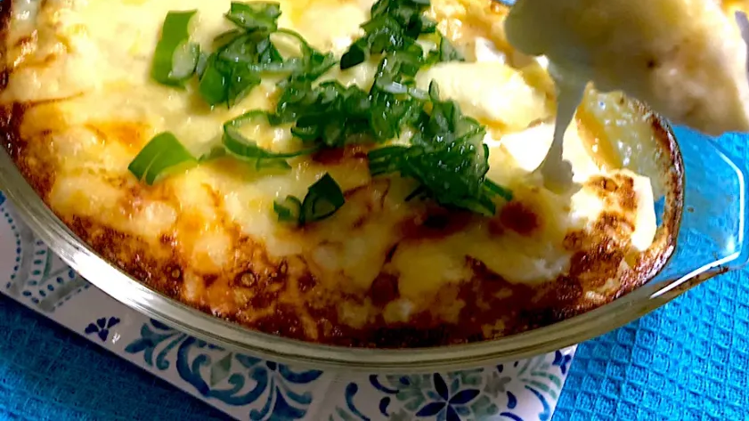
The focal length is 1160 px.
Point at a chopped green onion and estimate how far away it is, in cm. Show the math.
Pixel: (251, 146)
Edges: (223, 125), (310, 153)
Size in pixels = √((310 - 223)² + (153 - 125)²) = 91 px
Physical size ≈ 2.8 cm
Depth = focal length × physical size / size in pixels = 1160 × 2.8 / 91 = 35.7 cm
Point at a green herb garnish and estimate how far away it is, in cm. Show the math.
Pixel: (333, 104)
Edges: (154, 67), (483, 133)
Size in pixels = √((483 - 154)² + (133 - 67)²) = 336 px
Physical size ≈ 10.5 cm
Depth = focal length × physical size / size in pixels = 1160 × 10.5 / 336 = 36.2 cm
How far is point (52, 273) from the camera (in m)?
0.38
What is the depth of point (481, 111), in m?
0.37
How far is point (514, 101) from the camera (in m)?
0.37
